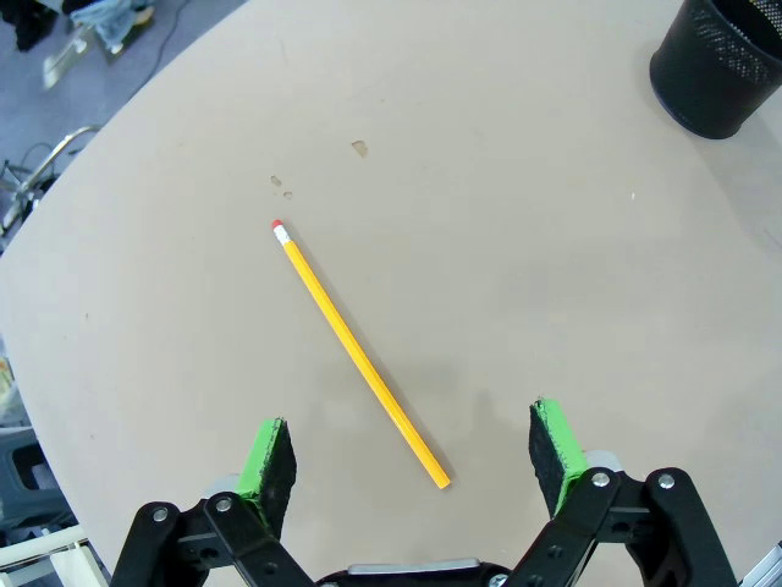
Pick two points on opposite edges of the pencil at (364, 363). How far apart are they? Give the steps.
Actual size: about 18.7 cm
Endpoints: (272, 222), (445, 487)
Apparent size = sqrt((445 - 272)^2 + (487 - 222)^2) = 316 px
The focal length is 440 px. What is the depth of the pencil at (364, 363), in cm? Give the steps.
Depth = focal length * actual size / apparent size = 440 * 18.7 / 316 = 26.0 cm
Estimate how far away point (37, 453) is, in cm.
99.6
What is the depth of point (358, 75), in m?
0.27
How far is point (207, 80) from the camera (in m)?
0.29
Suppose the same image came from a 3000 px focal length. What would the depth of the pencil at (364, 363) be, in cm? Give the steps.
Depth = focal length * actual size / apparent size = 3000 * 18.7 / 316 = 177.5 cm
